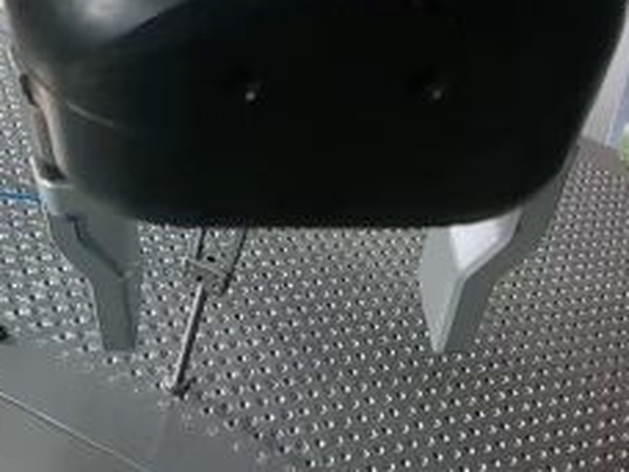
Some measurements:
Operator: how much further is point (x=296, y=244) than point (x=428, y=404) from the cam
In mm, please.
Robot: 104 mm
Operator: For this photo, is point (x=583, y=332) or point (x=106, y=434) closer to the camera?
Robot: point (x=106, y=434)
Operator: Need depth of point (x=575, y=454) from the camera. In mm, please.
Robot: 660 mm
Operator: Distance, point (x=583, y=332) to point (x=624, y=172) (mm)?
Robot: 331 mm
